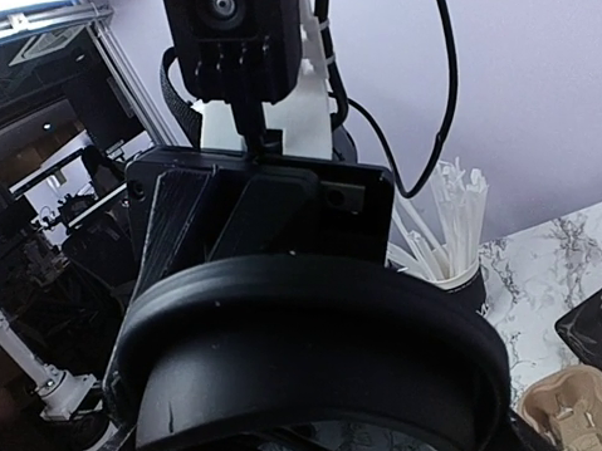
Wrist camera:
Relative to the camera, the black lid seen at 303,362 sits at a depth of 0.062 meters.
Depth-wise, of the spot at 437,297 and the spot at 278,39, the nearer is the spot at 437,297.
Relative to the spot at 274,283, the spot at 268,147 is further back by 0.096 meters.
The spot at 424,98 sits 0.694 meters from the camera.
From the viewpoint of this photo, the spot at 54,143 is 3.843 meters away.
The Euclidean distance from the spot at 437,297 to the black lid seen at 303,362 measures 0.024 meters.
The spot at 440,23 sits 0.624 meters from the camera.
